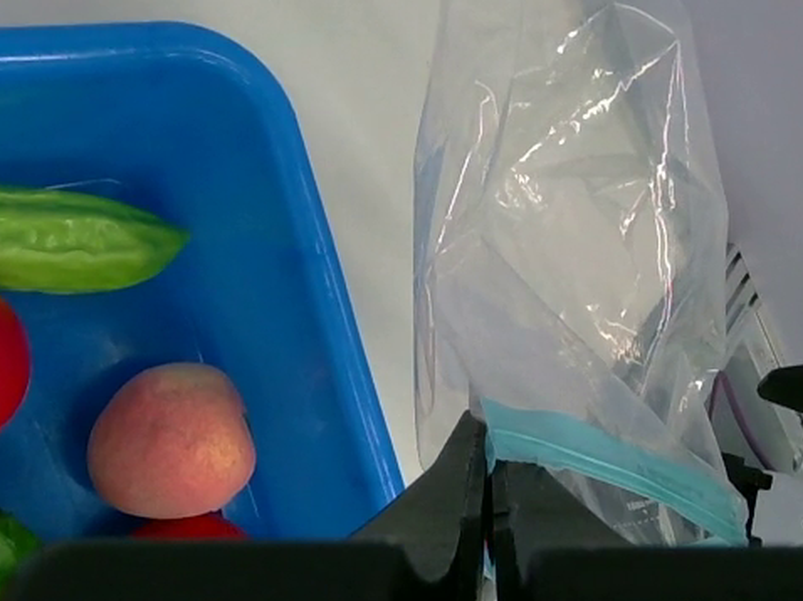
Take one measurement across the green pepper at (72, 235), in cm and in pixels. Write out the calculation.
Physical span ~ 4.6 cm
Edges: (67, 292), (76, 193)
Apparent span = sqrt((76 - 67)**2 + (292 - 193)**2) = 99 px
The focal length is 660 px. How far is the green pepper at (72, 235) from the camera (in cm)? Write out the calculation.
Depth = focal length * physical span / apparent span = 660 * 4.6 / 99 = 30.7 cm
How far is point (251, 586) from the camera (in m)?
0.035
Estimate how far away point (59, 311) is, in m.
0.329
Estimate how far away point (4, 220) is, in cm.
27.9
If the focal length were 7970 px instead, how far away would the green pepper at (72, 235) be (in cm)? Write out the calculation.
Depth = focal length * physical span / apparent span = 7970 * 4.6 / 99 = 370.3 cm
